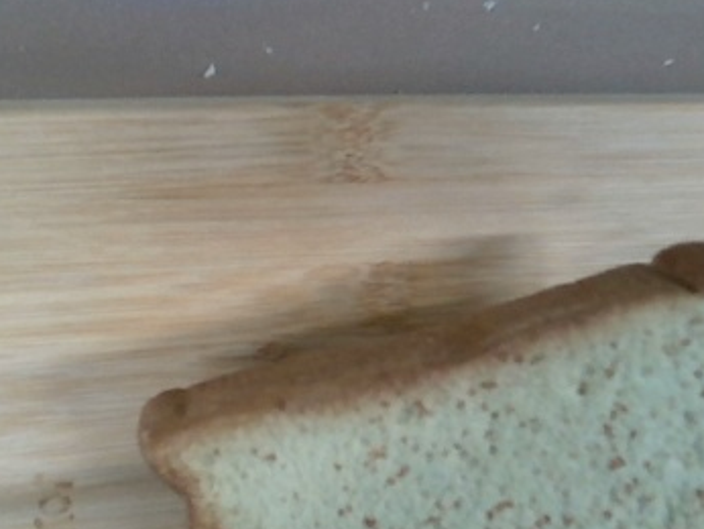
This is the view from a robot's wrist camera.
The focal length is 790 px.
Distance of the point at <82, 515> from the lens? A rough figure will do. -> Estimated at 0.19 m.
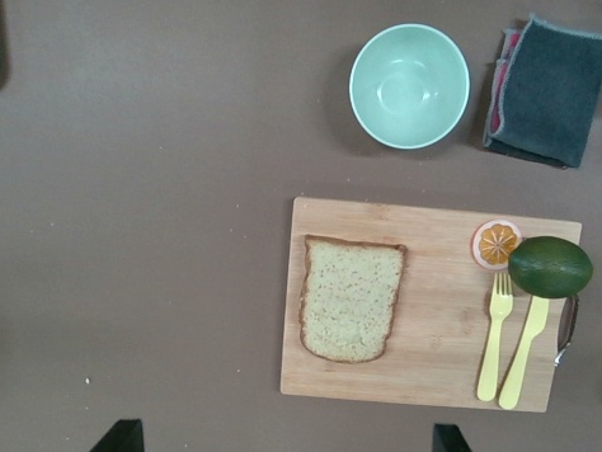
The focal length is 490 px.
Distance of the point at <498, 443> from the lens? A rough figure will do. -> Estimated at 0.60 m.
